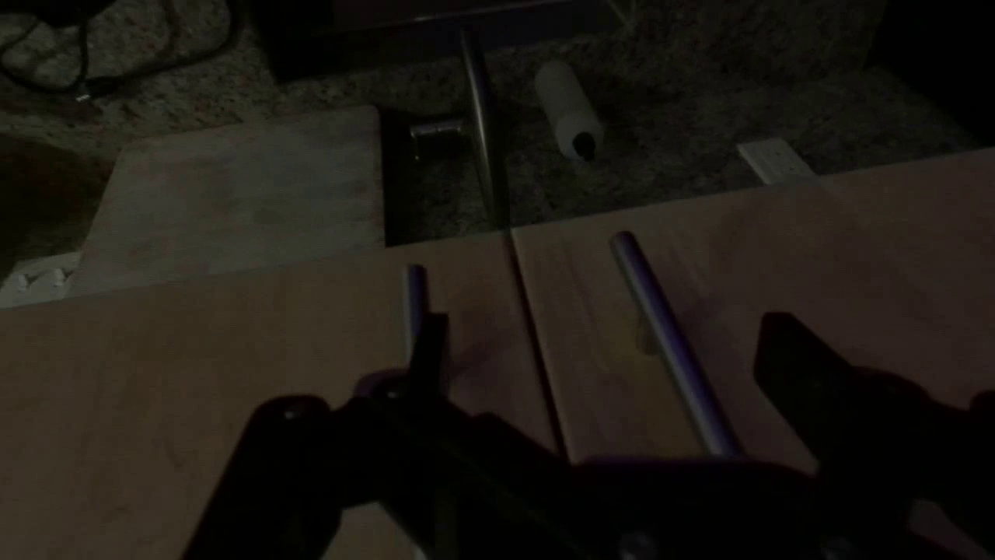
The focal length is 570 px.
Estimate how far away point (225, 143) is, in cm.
81.6
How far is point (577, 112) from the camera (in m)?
0.745
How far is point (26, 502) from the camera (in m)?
0.211
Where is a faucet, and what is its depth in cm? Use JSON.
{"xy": [481, 117], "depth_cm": 53.7}
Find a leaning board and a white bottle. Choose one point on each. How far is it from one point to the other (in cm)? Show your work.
Leaning board: at (242, 195), depth: about 74.4 cm
White bottle: at (567, 110), depth: about 75.6 cm
Offset across the image: about 44.1 cm
Depth offset = 75.6 - 74.4 = 1.2 cm
Straight-line distance = sqrt(offset across the image^2 + depth offset^2) = sqrt(44.1^2 + 1.2^2) = 44.1 cm
